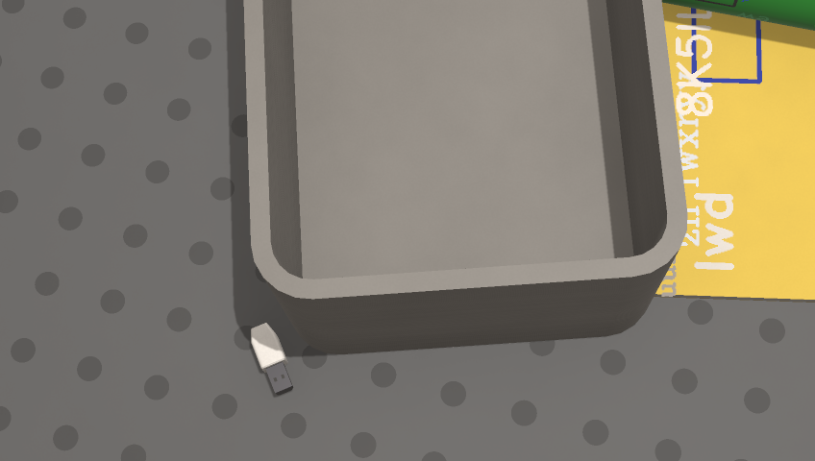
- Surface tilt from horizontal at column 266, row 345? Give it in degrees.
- ~0°
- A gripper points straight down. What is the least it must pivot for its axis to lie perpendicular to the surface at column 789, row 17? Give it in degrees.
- ~89°
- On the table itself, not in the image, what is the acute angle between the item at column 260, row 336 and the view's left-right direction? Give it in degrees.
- ~67°
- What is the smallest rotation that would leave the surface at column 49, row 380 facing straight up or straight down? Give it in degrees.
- ~0°
